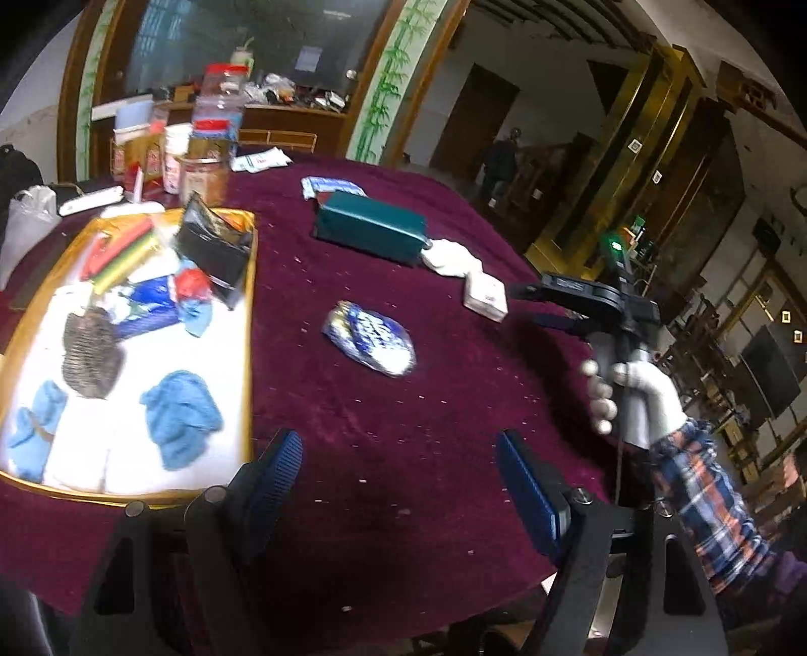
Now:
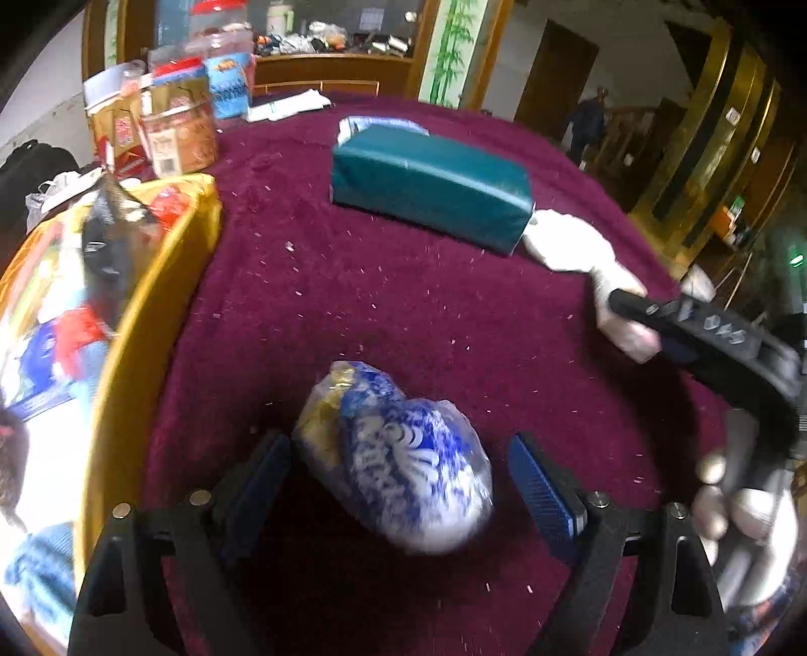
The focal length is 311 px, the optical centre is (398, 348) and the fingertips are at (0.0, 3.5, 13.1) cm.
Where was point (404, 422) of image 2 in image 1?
[376, 315]
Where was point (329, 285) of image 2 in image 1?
[323, 278]
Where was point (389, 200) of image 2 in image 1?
[347, 237]
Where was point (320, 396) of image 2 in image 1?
[335, 313]
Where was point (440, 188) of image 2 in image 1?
[376, 231]
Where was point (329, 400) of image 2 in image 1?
[343, 314]
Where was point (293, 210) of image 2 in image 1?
[293, 240]
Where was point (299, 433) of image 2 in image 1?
[329, 325]
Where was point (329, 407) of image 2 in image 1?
[341, 315]
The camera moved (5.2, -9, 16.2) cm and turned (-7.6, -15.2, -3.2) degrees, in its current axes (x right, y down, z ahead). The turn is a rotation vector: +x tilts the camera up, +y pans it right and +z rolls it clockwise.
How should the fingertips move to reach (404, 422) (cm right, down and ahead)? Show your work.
Match in image 1: (376, 315)
Lens distortion: small
With the camera's turn undone = (376, 315) rotated by (7.6, 15.2, 3.2) degrees = (463, 272)
Parallax in y = 272 - 422 = -150 px
Pixels from centre = 272 - 348 = -76 px
Depth = (focal length × move down - pixels from centre × move ahead) / parallax = (311 × (-9) - (-76) × 16.2) / (-150) = (-2799 - (-1231.2)) / (-150) = -1567.8 / (-150) = 10.5 cm
Right of the camera = (x - centre x) × depth / focal length = (404 - 398) × 10.5 / 311 = 0.2 cm
Down from the camera = (y - centre y) × depth / focal length = (422 - 348) × 10.5 / 311 = 2.5 cm
From the fingertips = (right, down, depth) - fingertips = (0.2, 2.5, 10.5) - (0.0, 3.5, 13.1) = (0.2, -1.0, -2.6) cm
Would the fingertips close on that exact spot? maybe
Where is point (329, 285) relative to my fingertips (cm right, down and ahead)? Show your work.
Match in image 1: (323, 278)
Lens distortion: small
With the camera's turn undone = (323, 278) rotated by (7.6, 15.2, 3.2) degrees = (411, 234)
Parallax in x = 411 - 329 = 82 px
Pixels from centre = 411 - 398 = 13 px
Depth = (focal length × move right - pixels from centre × move ahead) / parallax = (311 × 5.2 - 13 × 16.2) / 82 = (1617.2 - 210.6) / 82 = 1406.6 / 82 = 17.2 cm
Right of the camera = (x - centre x) × depth / focal length = (329 - 398) × 17.2 / 311 = -3.8 cm
Down from the camera = (y - centre y) × depth / focal length = (285 - 348) × 17.2 / 311 = -3.5 cm
From the fingertips = (right, down, depth) - fingertips = (-3.8, -3.5, 17.2) - (0.0, 3.5, 13.1) = (-3.8, -7.0, 4.1) cm
Would the fingertips close on that exact spot? no
